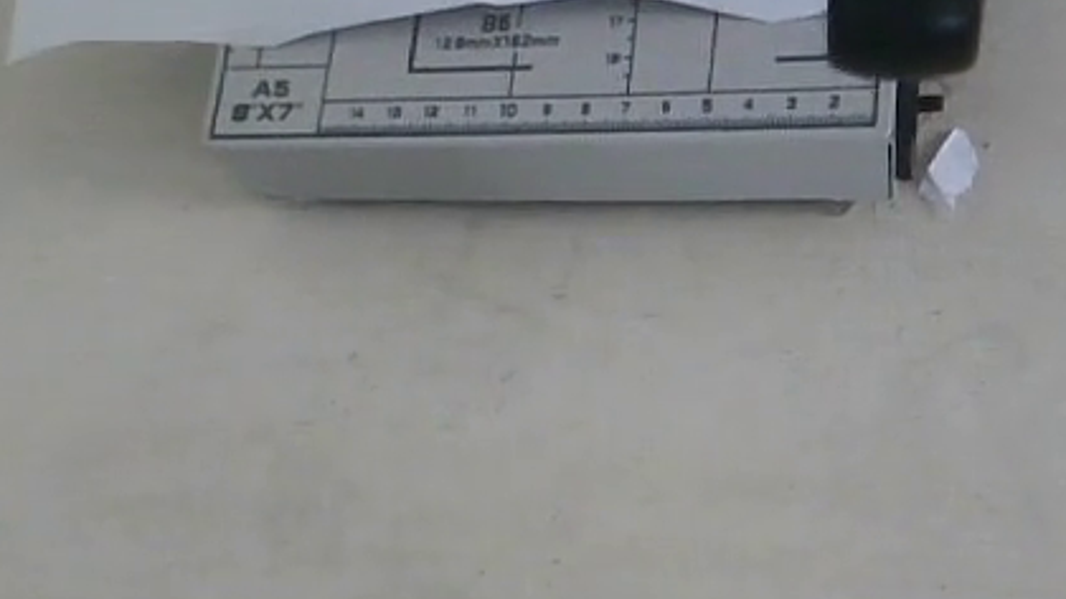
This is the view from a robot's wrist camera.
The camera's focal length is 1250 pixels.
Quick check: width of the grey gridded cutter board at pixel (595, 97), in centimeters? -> 4.8 cm
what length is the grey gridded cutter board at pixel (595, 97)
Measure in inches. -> 6.9 in
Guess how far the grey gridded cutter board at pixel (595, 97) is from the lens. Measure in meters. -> 0.308 m
